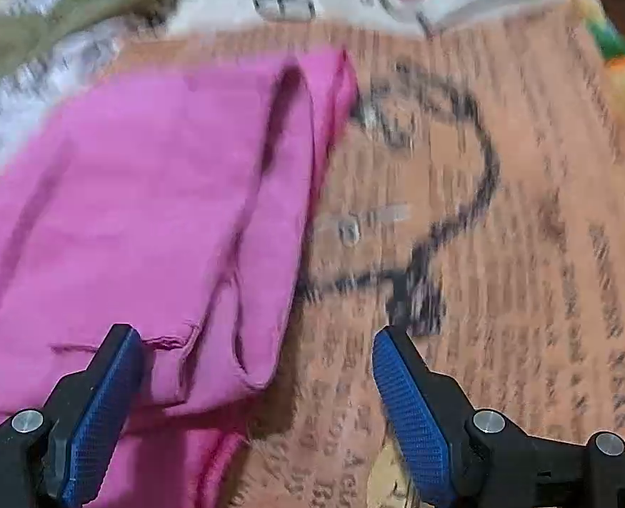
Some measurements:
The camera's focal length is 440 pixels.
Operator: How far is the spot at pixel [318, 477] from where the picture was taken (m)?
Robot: That's 0.131 m.
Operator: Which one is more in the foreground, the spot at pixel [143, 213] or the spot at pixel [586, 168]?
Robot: The spot at pixel [143, 213] is in front.
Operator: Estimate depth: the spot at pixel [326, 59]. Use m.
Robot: Close to 0.260 m.
